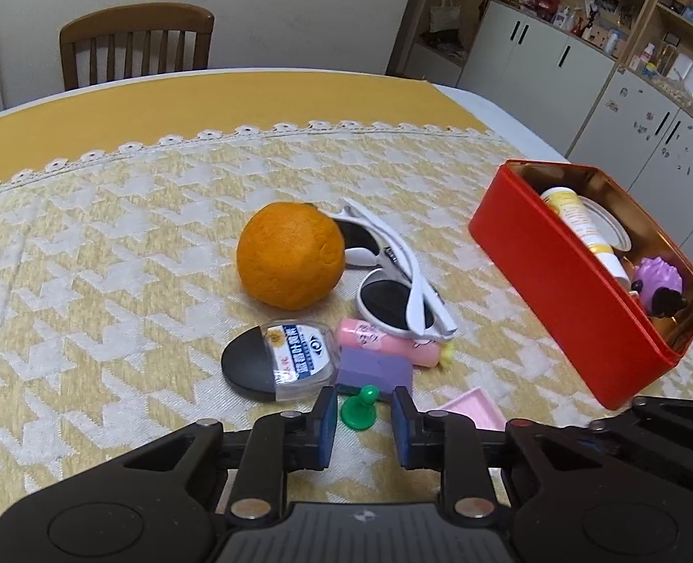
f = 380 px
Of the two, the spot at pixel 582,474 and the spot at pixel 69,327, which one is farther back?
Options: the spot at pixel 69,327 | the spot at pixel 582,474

the spot at pixel 69,327

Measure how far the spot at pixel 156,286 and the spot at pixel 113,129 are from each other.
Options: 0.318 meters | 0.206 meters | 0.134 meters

0.206 meters

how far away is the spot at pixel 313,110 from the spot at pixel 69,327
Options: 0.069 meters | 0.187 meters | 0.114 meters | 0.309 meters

0.309 meters

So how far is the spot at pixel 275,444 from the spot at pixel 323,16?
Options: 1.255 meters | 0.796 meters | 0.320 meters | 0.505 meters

1.255 meters

